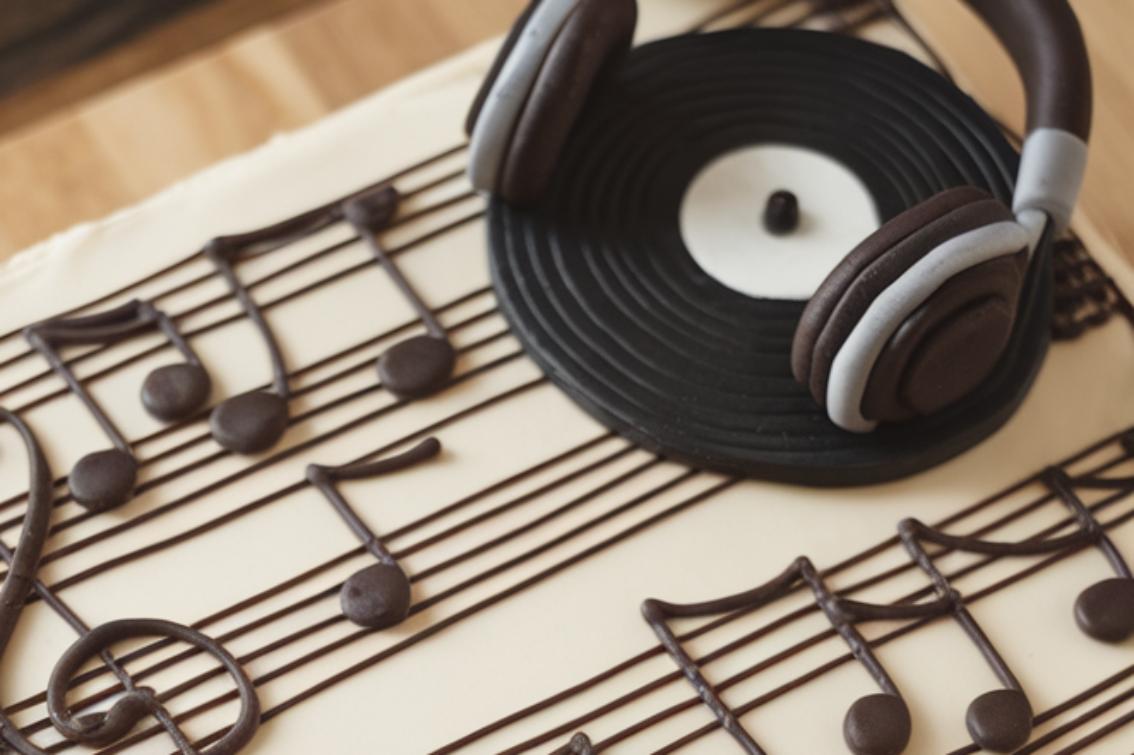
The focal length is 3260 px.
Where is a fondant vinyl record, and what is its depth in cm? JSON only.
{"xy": [742, 331], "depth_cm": 69.6}
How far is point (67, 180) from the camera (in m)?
0.849
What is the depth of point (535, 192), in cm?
70.4
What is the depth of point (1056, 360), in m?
0.705
